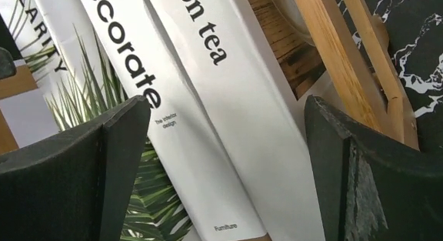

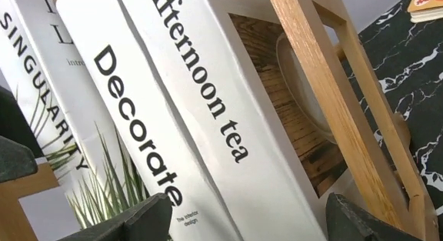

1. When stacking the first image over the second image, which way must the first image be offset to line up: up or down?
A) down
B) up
A
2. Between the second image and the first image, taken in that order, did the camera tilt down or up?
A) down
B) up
A
